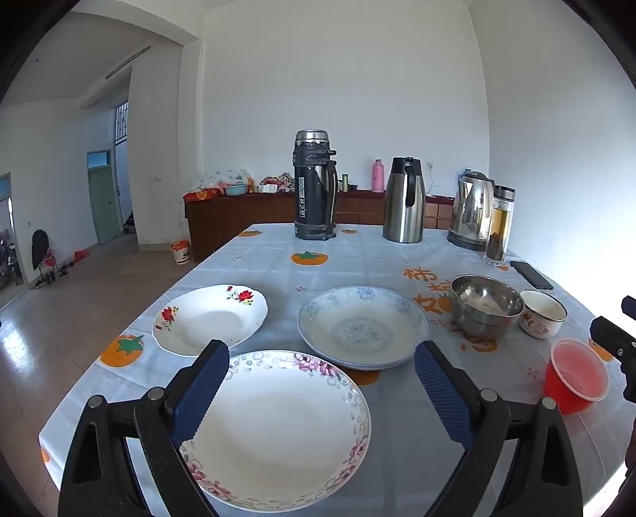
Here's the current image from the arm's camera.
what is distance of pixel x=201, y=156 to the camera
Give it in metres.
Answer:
approx. 2.669 metres
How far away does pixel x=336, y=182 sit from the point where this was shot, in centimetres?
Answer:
approx. 67.0 centimetres
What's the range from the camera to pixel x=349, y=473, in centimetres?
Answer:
approx. 13.2 centimetres
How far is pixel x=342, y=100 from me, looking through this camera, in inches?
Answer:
approx. 87.4 inches
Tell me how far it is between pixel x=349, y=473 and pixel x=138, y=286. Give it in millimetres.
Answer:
approx. 2943 millimetres
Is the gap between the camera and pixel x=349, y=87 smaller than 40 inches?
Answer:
no
